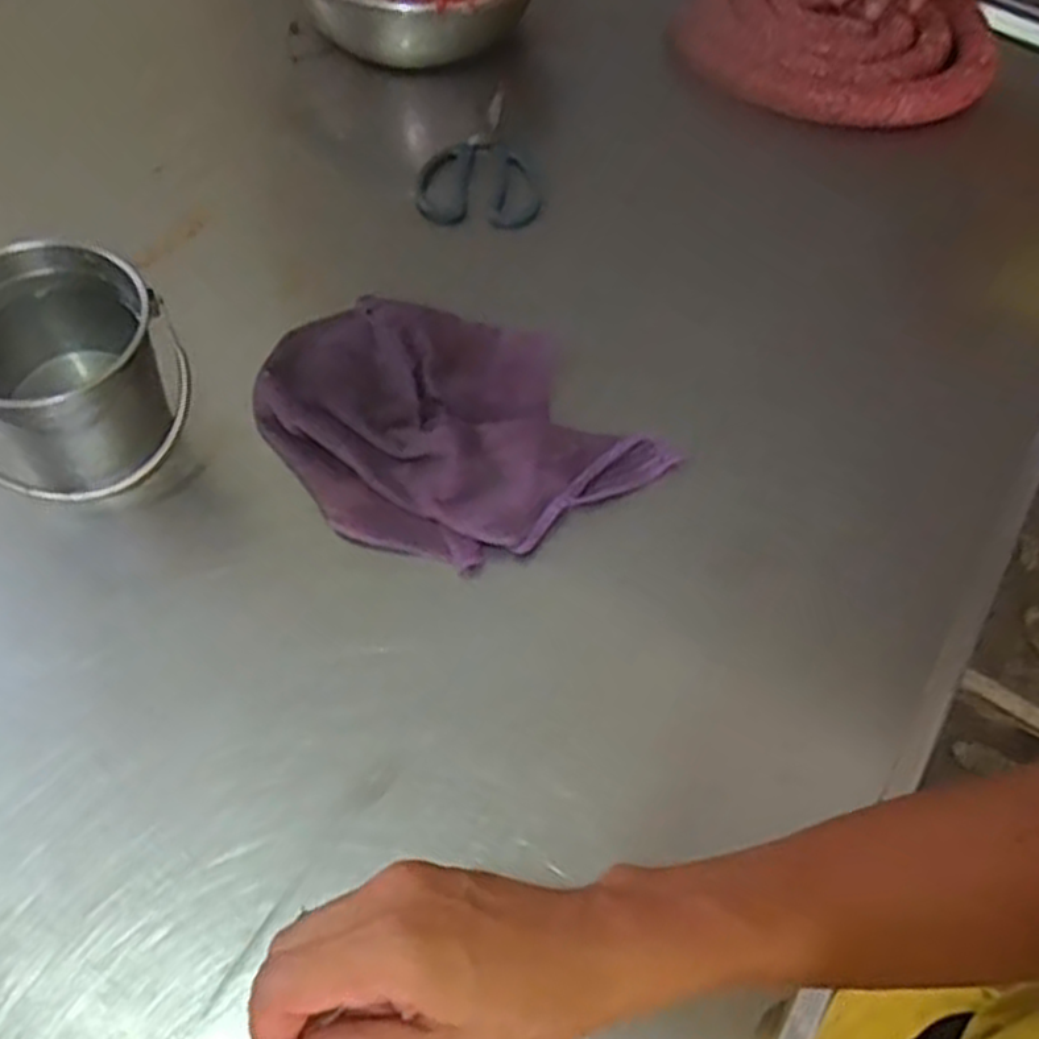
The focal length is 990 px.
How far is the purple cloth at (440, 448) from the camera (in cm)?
74.2
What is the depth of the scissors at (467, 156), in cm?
91.0
